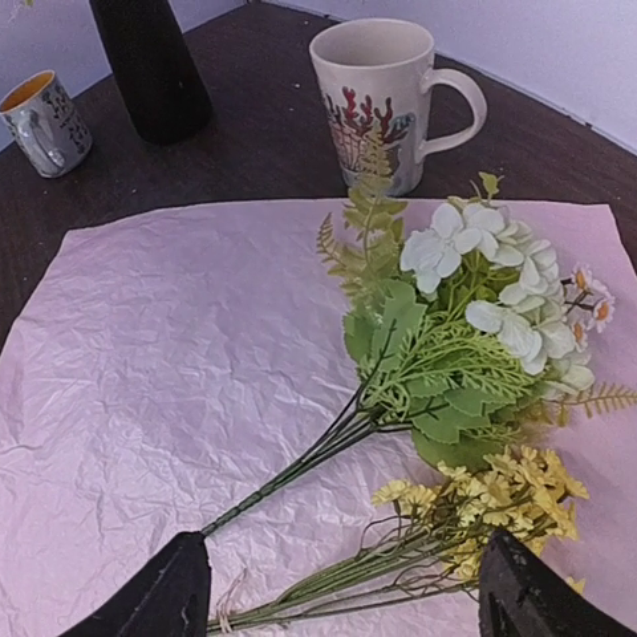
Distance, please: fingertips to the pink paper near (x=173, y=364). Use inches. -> 10.3 inches
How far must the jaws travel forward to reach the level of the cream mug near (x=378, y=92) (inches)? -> 10.3 inches
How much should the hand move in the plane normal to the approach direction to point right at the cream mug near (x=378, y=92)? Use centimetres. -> 2.8 centimetres to the right, 11.5 centimetres up
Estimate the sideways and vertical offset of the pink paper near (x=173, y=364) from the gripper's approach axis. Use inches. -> 4.9 inches to the left, 3.0 inches down
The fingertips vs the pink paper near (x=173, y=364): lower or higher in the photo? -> lower
